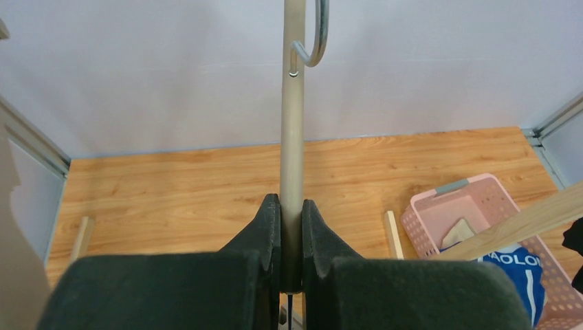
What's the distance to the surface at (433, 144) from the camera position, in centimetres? about 73.9 cm
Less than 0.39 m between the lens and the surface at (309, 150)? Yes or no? no
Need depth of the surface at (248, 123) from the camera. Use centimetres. about 61.6 cm
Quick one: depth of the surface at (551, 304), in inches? about 21.5 in
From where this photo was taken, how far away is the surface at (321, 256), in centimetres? about 7.9 cm
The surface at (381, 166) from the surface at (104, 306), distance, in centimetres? about 69.6 cm
